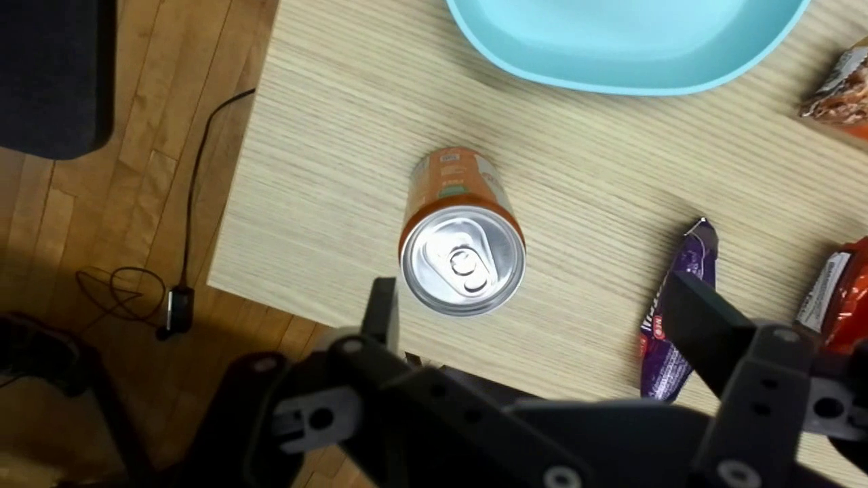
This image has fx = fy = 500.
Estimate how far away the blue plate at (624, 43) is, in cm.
25.8
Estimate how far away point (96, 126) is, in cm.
22.3
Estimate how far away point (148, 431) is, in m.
1.346
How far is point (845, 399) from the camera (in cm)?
11.2
